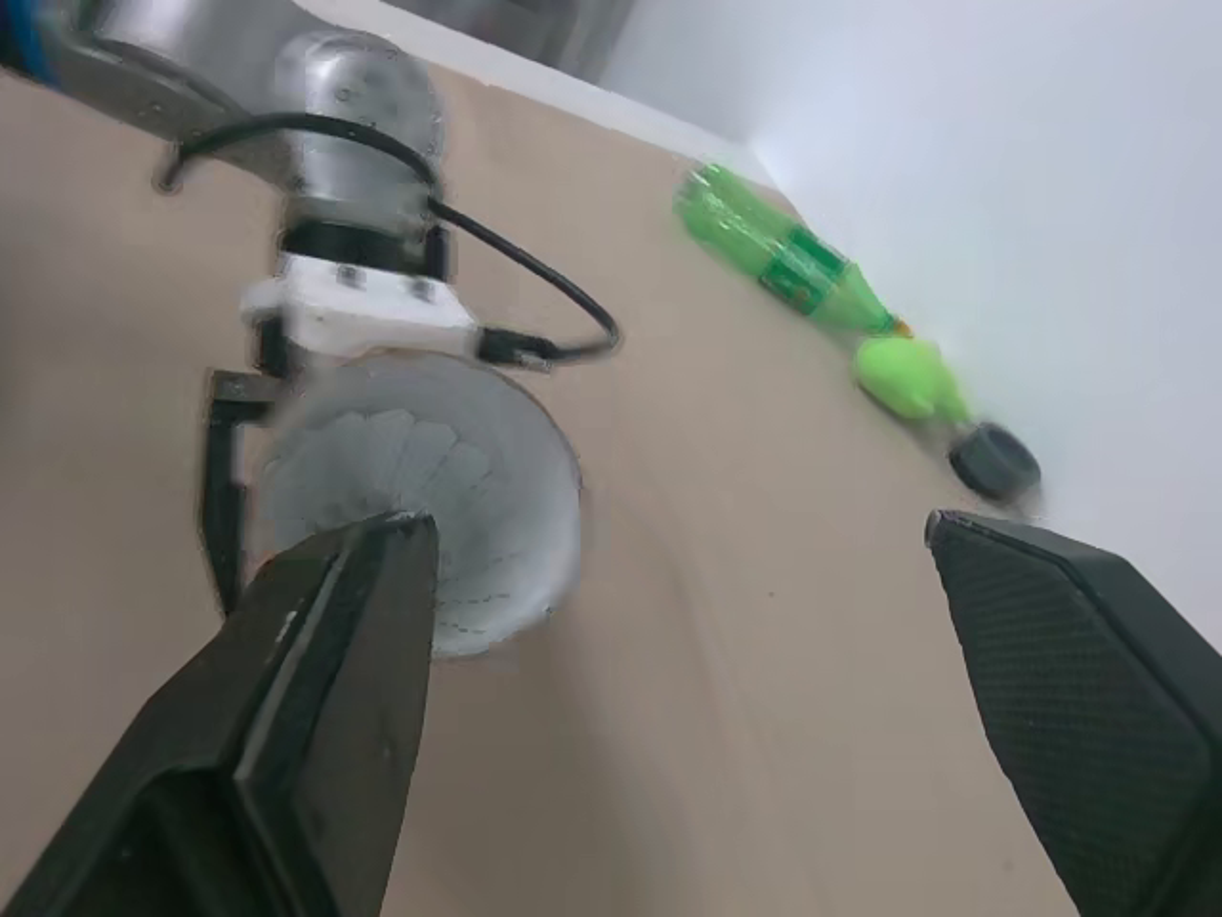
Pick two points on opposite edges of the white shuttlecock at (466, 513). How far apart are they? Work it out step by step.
Actual span: about 6.9 cm
Opposite edges: (284, 408), (575, 577)
Span in pixels = sqrt((575 - 284)^2 + (577 - 408)^2) = 337 px
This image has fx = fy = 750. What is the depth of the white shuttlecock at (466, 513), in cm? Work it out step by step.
Depth = focal length * actual span / span in pixels = 750 * 6.9 / 337 = 15.4 cm
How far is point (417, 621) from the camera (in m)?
0.089
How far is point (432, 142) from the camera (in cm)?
25.8
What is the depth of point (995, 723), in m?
0.087
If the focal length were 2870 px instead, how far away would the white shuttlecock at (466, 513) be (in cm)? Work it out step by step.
Depth = focal length * actual span / span in pixels = 2870 * 6.9 / 337 = 58.8 cm
